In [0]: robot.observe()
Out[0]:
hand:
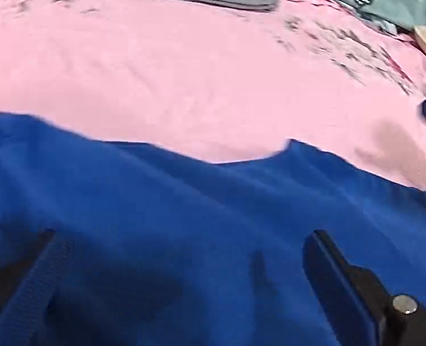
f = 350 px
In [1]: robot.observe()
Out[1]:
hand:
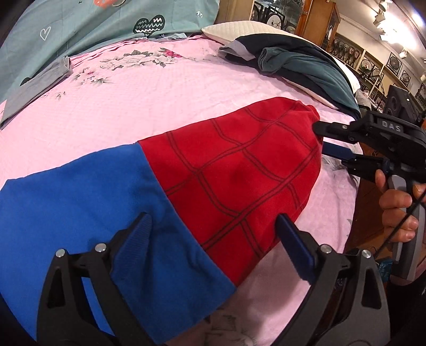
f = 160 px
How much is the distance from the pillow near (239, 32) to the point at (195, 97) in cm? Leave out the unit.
52.2
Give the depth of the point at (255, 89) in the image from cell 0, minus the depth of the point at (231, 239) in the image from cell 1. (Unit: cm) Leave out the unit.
24.6
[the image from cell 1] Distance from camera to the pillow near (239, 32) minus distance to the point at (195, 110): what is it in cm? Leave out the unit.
26.8
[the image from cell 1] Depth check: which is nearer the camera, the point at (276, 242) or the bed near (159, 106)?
point at (276, 242)
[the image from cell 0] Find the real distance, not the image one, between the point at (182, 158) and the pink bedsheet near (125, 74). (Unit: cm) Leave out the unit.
13.3
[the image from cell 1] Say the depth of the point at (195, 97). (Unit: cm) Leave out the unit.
23.9
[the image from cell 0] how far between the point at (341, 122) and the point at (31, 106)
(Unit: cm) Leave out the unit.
30.6
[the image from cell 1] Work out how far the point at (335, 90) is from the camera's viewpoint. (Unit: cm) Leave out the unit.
31.4
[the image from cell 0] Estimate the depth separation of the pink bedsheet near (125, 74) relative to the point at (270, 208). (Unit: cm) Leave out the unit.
9.8
